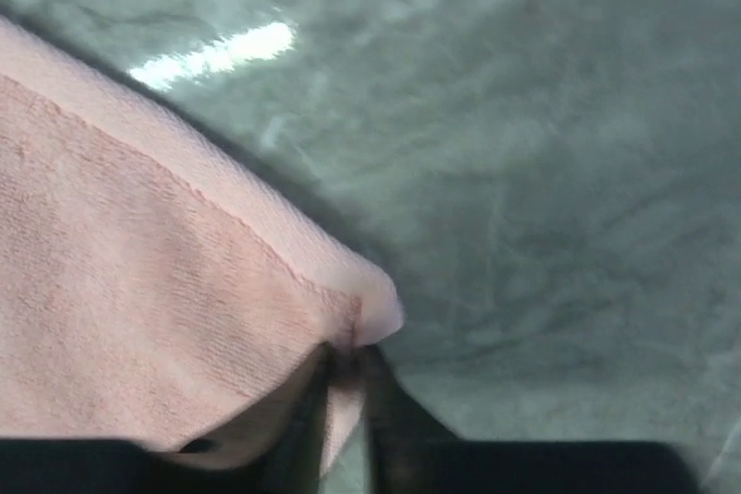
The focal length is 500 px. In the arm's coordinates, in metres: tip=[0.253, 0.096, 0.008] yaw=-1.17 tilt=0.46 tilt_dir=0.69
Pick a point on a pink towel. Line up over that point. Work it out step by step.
Pink towel: at (139, 286)
Where the gripper would land: (345, 357)
Gap right in the picture ≈ -0.059 m
Gap up in the picture ≈ 0.023 m
Picture right, in the arm's axes = (cos(yaw), sin(yaw)) = (cos(-1.17), sin(-1.17)) = (0.390, -0.921)
Picture up, in the arm's axes = (-sin(yaw), cos(yaw)) = (0.921, 0.390)
Move = gap right * picture right + gap up * picture up = -0.059 * (0.390, -0.921) + 0.023 * (0.921, 0.390) = (-0.002, 0.063) m
Target = tip + move = (0.253, 0.096) + (-0.002, 0.063) = (0.251, 0.159) m
Length of the move = sqrt((-0.002)^2 + 0.063^2) = 0.063 m
Lined up already (within 0.02 m)? 0.063 >= 0.02, so no
